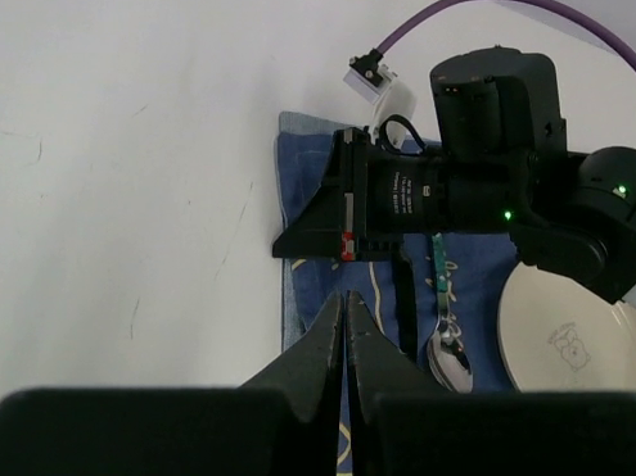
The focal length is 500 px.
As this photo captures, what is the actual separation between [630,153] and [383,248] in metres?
0.177

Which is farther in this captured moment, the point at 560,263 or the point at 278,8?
the point at 278,8

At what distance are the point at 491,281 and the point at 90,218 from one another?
360mm

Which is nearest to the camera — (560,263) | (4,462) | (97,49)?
(4,462)

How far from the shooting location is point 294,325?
406mm

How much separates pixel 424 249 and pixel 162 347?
24.8 centimetres

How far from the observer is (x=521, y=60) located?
0.872ft

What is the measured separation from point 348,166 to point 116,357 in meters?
0.215

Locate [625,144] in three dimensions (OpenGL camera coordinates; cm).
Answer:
(41.2, 12.6, -64.6)

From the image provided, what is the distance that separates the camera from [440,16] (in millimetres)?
647

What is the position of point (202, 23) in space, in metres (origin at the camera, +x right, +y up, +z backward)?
(-0.112, 0.210, -0.497)

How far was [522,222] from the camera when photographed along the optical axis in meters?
0.281

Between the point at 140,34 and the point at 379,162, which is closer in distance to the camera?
the point at 379,162

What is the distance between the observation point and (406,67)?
565mm

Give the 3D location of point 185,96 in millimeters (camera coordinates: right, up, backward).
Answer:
(-119, 127, -461)

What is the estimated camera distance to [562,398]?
33 mm

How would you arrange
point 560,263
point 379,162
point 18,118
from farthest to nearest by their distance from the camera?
point 18,118 > point 379,162 > point 560,263

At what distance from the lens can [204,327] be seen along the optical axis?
0.390 m

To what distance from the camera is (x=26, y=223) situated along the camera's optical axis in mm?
379

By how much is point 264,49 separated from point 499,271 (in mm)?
324

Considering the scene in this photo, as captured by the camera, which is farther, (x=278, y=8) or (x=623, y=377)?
(x=278, y=8)

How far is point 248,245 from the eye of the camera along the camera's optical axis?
42.6 cm

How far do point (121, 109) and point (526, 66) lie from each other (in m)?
0.329
